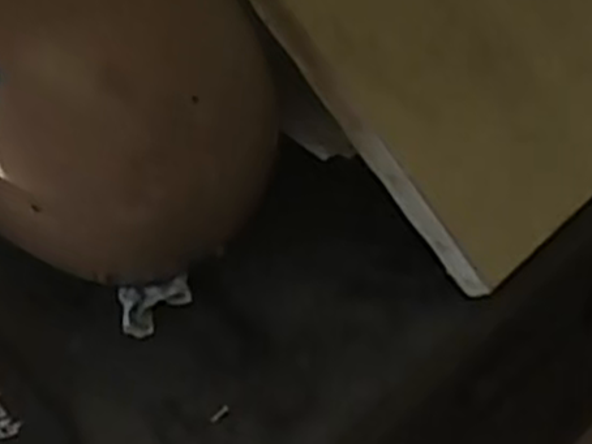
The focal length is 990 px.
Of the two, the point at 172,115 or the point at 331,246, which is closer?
the point at 172,115

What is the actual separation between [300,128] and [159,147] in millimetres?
140

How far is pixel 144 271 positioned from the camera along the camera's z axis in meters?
0.697

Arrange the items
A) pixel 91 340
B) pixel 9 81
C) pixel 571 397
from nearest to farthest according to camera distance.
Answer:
pixel 9 81, pixel 91 340, pixel 571 397

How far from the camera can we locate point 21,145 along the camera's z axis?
636 millimetres

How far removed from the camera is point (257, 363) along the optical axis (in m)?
0.693

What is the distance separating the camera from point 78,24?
0.669 m

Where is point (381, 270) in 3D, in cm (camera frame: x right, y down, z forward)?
(6.3, 3.6, 73.5)

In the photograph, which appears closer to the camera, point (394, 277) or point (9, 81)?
point (9, 81)

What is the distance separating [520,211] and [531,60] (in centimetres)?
11.6

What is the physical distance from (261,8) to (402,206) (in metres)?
0.169

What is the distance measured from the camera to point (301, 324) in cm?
71.1

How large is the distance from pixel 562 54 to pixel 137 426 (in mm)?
421

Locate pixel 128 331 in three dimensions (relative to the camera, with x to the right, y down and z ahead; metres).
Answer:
(-0.118, 0.077, 0.694)

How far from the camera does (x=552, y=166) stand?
748 millimetres

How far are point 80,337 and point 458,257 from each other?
0.273 metres

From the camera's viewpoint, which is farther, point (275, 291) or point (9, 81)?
point (275, 291)

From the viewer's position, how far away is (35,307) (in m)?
0.724

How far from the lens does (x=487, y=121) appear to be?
737 mm

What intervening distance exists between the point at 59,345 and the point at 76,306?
1.35 inches

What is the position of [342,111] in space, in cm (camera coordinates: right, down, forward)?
(3.3, -7.8, 69.8)

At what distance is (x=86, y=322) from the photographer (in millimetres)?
710

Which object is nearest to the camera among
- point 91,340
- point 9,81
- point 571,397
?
point 9,81
